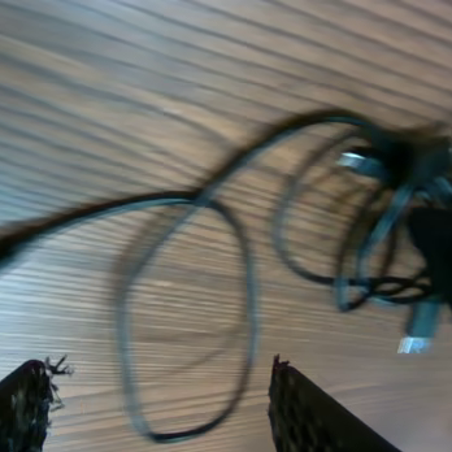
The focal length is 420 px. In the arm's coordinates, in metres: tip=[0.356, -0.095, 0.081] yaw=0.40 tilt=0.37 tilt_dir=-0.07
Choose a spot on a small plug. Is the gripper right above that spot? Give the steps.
Small plug: at (421, 325)
Spot straight below the gripper: (87, 191)
Offset right in the image ≈ 0.167 m
Offset up in the image ≈ -0.089 m
Image right, in the arm's axes = (cos(yaw), sin(yaw)) = (cos(0.40), sin(0.40)) = (0.921, 0.389)
Image up, in the arm's axes = (-sin(yaw), cos(yaw)) = (-0.389, 0.921)
Move = offset right · image right + offset up · image up = 0.167 · (0.921, 0.389) + (-0.089) · (-0.389, 0.921) = (0.188, -0.017) m
Goal = tip + move = (0.356, -0.095) + (0.188, -0.017) = (0.544, -0.112) m
Length of the move = √(0.188² + (-0.017)²) = 0.189 m
Lined up (within 0.02 m)? 0.189 ≥ 0.02, so no
